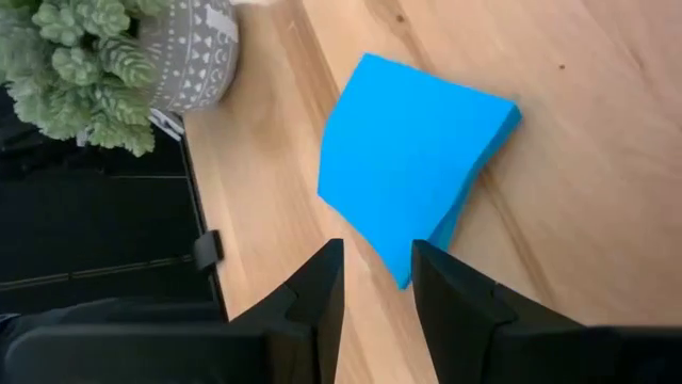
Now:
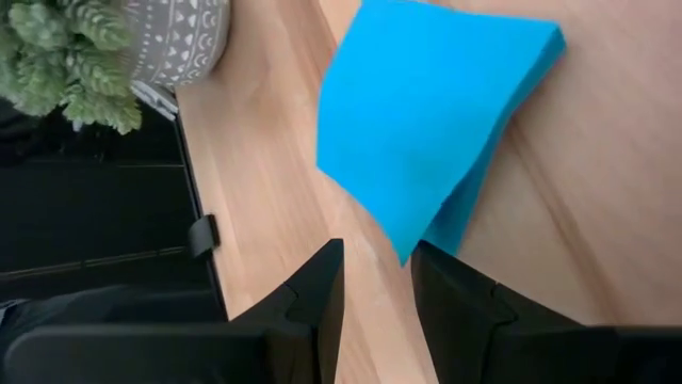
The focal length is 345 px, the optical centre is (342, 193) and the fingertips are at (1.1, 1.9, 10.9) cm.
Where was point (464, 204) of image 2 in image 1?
[445, 233]
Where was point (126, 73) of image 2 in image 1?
[145, 103]
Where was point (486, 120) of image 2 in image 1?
[460, 171]
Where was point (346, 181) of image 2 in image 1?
[346, 211]
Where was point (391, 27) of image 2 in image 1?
[387, 82]
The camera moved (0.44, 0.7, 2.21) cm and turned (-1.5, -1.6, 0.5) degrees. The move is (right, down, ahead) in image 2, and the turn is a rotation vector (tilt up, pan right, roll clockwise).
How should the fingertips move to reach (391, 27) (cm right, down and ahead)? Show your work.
Match in image 1: (387, 82)
Lens distortion: small
With the camera's turn undone = (387, 82) rotated by (1.5, 1.6, -0.5) degrees = (396, 71)
Disparity in y = 71 - 27 = 44 px
Pixels from centre = 71 - 193 = -122 px
Depth = (focal length · move down - pixels from centre · move ahead) / disparity = (345 · 0.7 - (-122) · 2.21) / 44 = (241.5 - (-269.62)) / 44 = 511.12 / 44 = 11.6 cm
Right of the camera = (x - centre x) · depth / focal length = (391 - 342) · 11.6 / 345 = 1.6 cm
Down from the camera = (y - centre y) · depth / focal length = (27 - 193) · 11.6 / 345 = -5.6 cm
Offset = (right, down, depth) - fingertips = (1.6, -5.6, 11.6) - (1.1, 1.9, 10.9) = (0.5, -7.5, 0.7) cm
Between the fingers? no
